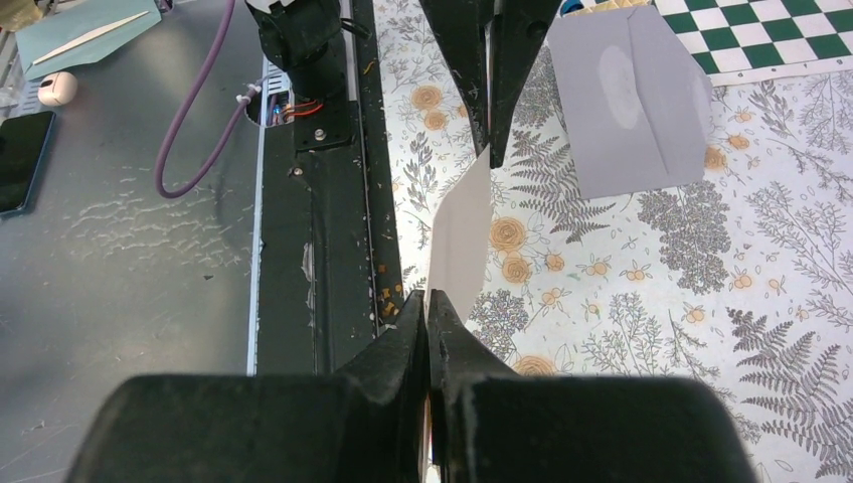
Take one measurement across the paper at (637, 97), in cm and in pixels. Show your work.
True span ≈ 16.2 cm
Endpoints: (565, 112), (710, 83)
Span in the image = √((710 - 565)² + (112 - 83)²) = 148 px
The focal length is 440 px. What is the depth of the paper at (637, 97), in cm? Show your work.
Distance from the camera = focal length × true span / span in the image = 440 × 16.2 / 148 = 48.2 cm
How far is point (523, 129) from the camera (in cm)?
51.1
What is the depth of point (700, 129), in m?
0.468
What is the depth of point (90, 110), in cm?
60.7
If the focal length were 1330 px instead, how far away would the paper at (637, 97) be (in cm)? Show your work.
Distance from the camera = focal length × true span / span in the image = 1330 × 16.2 / 148 = 145.6 cm
